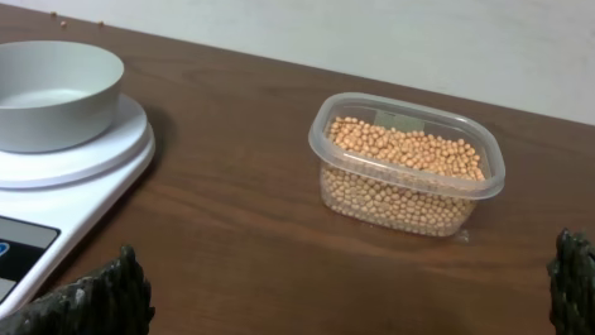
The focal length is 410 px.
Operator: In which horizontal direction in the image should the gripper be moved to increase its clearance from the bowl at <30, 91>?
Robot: right
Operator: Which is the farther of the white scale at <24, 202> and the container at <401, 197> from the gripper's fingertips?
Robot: white scale
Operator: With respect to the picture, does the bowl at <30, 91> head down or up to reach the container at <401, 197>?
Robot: down
